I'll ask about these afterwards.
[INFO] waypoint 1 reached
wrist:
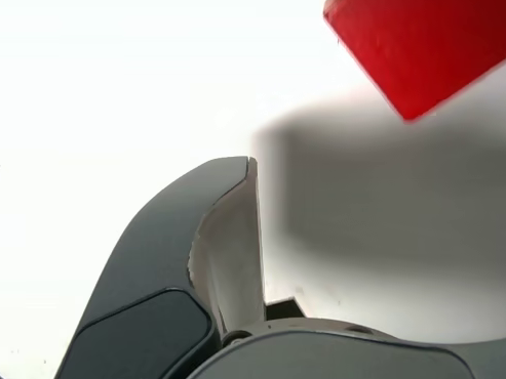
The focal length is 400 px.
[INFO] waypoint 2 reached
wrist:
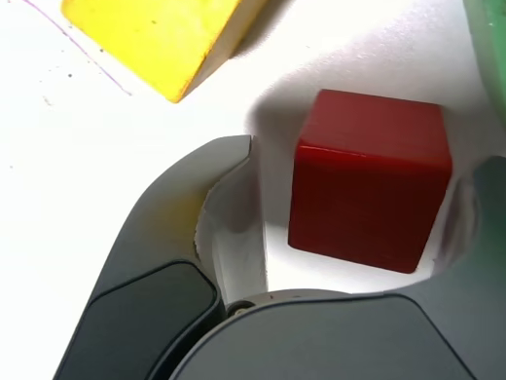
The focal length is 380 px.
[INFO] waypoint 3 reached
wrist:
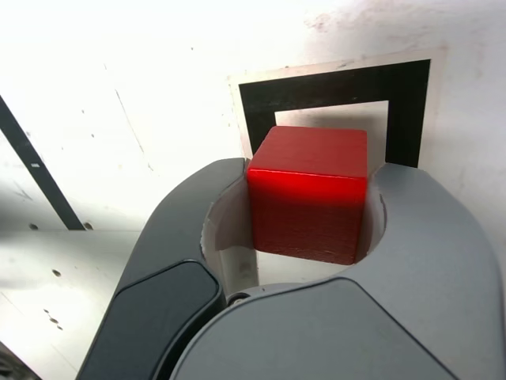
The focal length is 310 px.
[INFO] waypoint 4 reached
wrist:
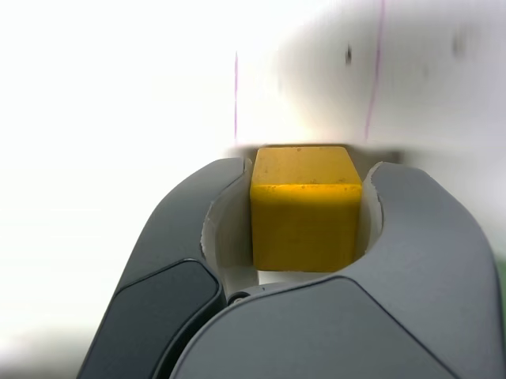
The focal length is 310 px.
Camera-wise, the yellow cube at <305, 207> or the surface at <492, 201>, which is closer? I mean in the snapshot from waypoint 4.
yellow cube at <305, 207>

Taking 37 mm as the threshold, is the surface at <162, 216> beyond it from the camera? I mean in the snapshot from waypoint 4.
Yes

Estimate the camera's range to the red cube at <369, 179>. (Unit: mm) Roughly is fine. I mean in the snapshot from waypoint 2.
99

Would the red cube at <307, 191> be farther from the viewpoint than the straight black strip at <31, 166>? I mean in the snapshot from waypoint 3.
No

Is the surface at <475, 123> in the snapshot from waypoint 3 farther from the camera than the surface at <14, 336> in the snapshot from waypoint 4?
No

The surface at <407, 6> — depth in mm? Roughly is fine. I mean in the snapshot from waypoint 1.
103

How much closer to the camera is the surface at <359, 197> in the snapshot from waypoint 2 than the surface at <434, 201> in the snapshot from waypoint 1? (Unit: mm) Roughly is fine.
67

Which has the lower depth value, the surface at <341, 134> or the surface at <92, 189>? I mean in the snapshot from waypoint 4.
surface at <341, 134>

